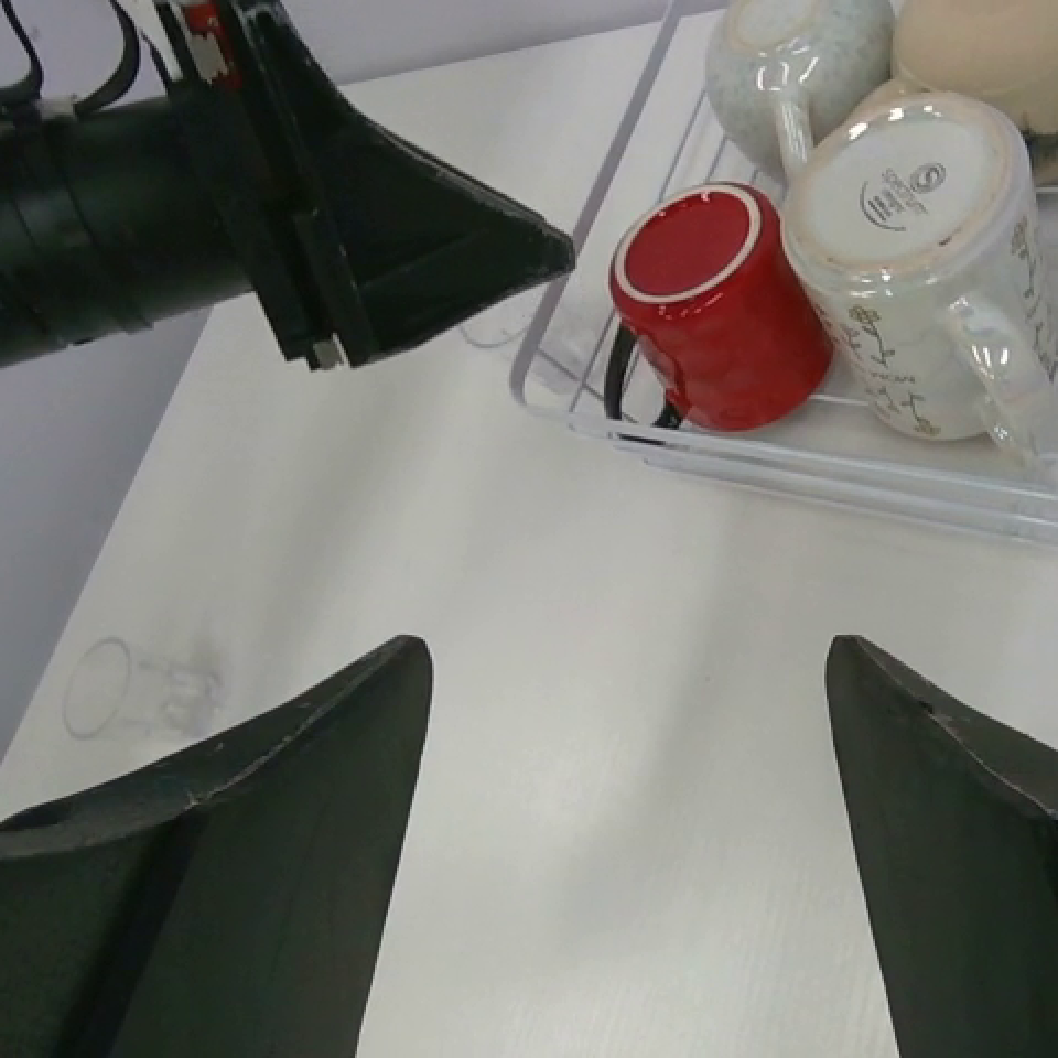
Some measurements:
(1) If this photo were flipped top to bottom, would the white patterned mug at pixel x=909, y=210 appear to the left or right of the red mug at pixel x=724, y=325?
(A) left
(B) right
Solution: B
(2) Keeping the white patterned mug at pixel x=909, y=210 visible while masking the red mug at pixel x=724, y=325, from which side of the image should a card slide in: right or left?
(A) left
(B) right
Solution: A
